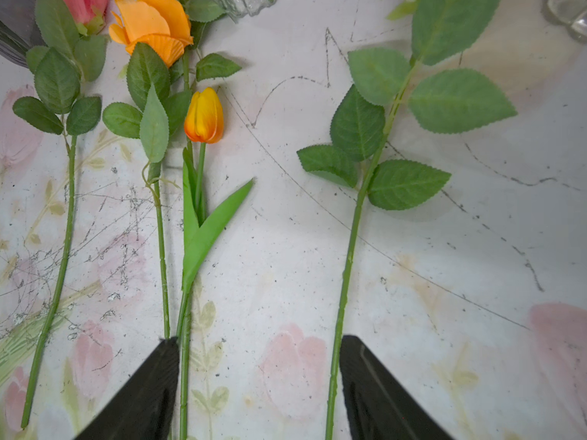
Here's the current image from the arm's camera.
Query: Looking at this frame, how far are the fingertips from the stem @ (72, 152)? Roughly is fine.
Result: 317 mm
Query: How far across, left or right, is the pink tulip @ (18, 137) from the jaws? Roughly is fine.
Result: Left by 332 mm
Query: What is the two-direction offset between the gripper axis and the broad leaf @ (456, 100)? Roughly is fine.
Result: Right by 114 mm, then up by 71 mm
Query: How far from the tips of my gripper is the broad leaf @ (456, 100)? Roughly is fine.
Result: 166 mm
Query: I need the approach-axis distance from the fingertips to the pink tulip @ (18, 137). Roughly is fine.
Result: 291 mm
